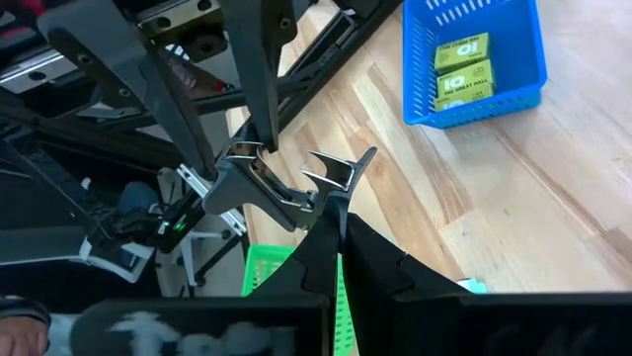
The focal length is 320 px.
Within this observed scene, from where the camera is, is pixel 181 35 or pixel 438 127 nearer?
pixel 181 35

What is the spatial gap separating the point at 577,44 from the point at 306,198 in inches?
11.75

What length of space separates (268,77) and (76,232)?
213.6 centimetres

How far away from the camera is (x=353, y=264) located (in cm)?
8.6

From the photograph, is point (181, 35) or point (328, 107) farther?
point (328, 107)

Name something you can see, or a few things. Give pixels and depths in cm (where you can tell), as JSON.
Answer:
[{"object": "blue bin", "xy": [515, 64], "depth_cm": 29.9}, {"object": "black staple remover", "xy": [287, 191]}]

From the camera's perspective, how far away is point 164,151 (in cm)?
50.3

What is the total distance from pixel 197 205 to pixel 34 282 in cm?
183.5

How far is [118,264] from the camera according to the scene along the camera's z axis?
1.845 metres

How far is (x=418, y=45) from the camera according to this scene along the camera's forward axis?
33.9cm

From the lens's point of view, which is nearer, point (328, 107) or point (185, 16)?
point (185, 16)

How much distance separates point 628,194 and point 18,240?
2.408 metres

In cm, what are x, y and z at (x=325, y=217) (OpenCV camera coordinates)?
(0.3, 1.3, 10.2)

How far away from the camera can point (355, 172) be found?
0.095 m

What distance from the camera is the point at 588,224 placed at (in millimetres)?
232

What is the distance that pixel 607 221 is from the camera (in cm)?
22.6

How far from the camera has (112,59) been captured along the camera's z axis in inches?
4.70

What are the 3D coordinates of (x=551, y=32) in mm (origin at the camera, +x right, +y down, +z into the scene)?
(213, -130, 285)
